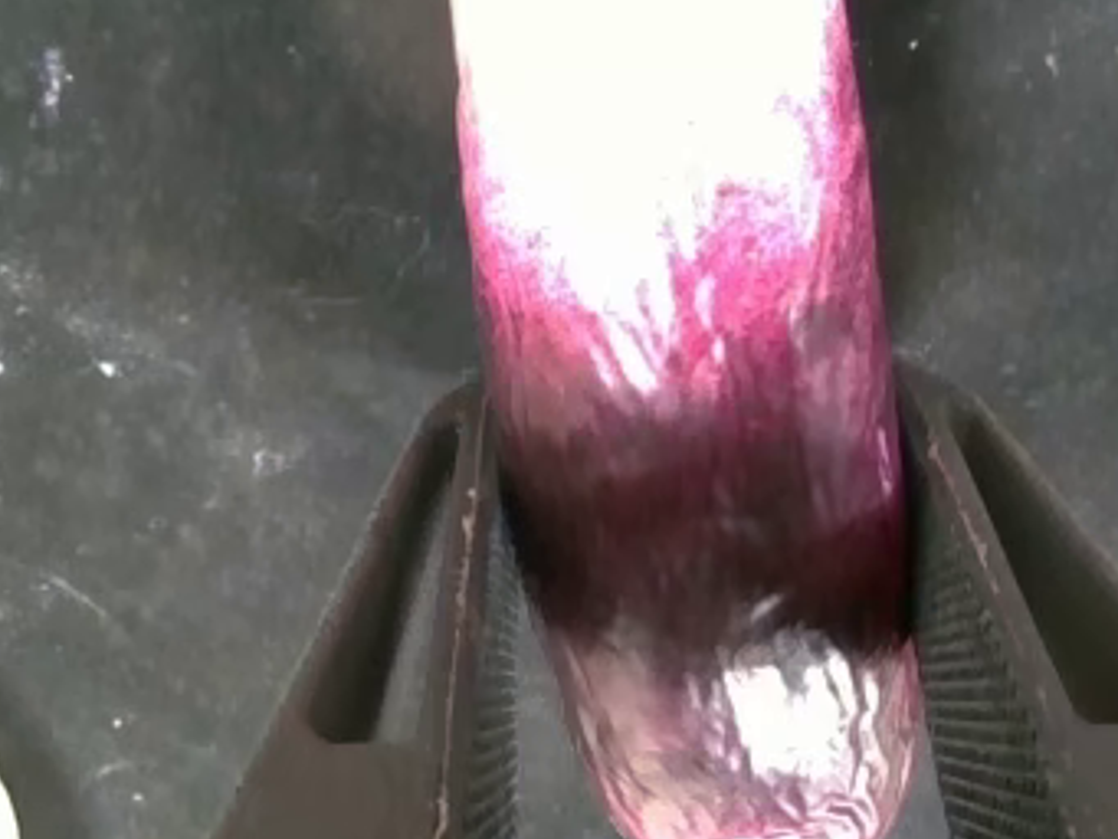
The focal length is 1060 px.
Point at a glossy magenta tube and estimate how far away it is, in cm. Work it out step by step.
Location: (680, 352)
Endpoints: (490, 399), (890, 352)
Size in the image = √((890 − 490)² + (399 − 352)²) = 403 px
True size ≈ 3.7 cm
Distance = focal length × true size ÷ size in the image = 1060 × 3.7 ÷ 403 = 9.7 cm
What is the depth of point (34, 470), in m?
0.126
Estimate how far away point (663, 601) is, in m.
0.099
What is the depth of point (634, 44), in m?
0.084
